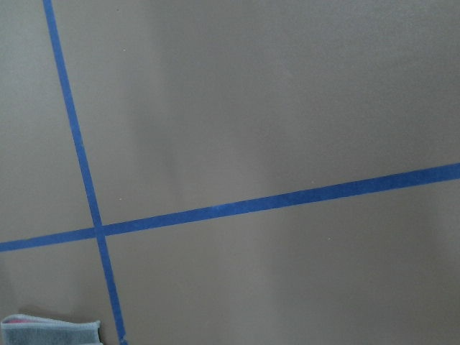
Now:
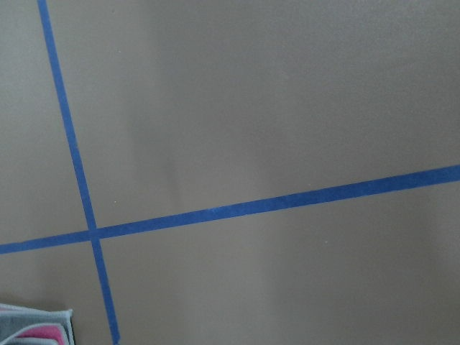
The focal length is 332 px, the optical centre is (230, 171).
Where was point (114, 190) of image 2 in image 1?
[119, 187]
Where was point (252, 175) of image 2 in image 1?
[256, 173]
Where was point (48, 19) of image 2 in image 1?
[53, 18]
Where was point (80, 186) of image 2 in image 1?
[86, 184]
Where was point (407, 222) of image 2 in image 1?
[410, 219]
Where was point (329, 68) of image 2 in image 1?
[332, 67]
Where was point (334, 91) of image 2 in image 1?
[337, 89]
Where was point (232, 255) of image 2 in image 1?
[236, 252]
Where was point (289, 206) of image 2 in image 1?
[292, 203]
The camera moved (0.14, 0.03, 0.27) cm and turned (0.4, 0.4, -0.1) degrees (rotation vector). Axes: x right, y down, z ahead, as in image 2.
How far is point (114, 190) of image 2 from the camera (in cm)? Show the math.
In image 1: (119, 187)
Lens distortion: small
Corrected for the turn = (119, 187) rotated by (-0.4, -0.4, 0.1) degrees = (116, 189)
Shift in x = 116 - 114 = 2 px, too small to triangulate
Estimated depth ≈ 30.0 cm
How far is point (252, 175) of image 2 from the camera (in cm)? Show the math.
In image 1: (256, 173)
Lens distortion: small
Corrected for the turn = (256, 173) rotated by (-0.4, -0.4, 0.1) degrees = (254, 175)
Shift in x = 254 - 252 = 2 px, too small to triangulate
Estimated depth ≈ 25.7 cm
